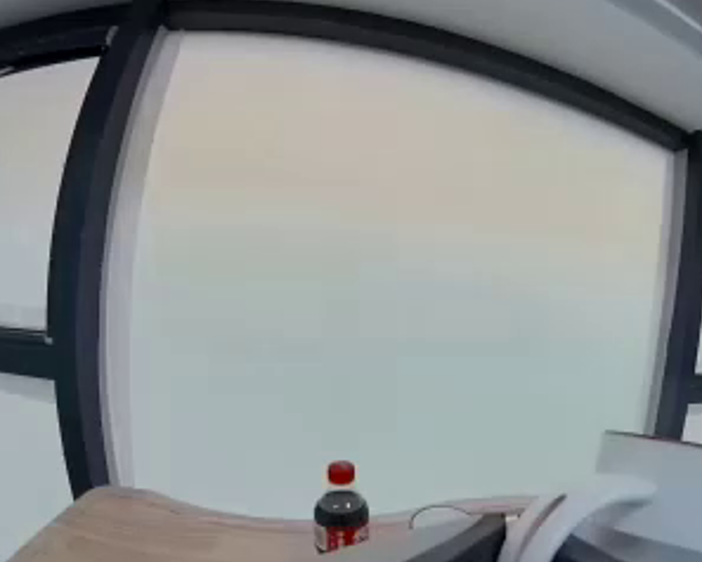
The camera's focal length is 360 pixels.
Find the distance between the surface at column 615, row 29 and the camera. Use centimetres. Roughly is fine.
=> 65cm
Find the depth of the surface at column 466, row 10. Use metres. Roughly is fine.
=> 0.81m
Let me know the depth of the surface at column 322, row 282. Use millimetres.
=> 903mm
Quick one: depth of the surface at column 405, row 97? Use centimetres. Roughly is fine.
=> 93cm
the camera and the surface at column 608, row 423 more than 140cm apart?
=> No
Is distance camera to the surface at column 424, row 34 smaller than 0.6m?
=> No
